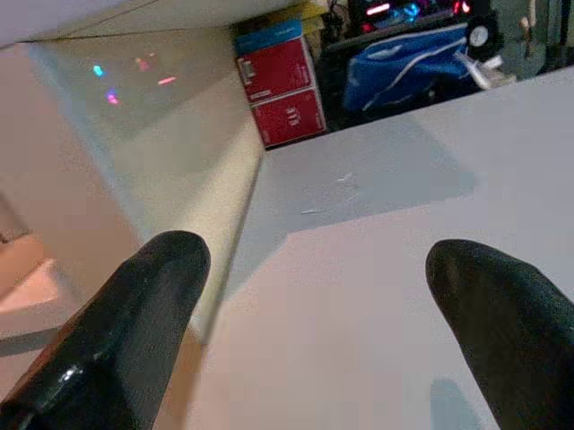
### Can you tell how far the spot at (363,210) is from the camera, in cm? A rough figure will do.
43 centimetres

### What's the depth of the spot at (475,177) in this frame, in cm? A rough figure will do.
42 centimetres

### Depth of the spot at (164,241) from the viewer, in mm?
90 millimetres

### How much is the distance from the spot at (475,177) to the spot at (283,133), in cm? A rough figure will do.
45 centimetres

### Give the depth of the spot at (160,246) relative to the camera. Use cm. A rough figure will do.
9 centimetres

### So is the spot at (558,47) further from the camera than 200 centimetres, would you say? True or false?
false

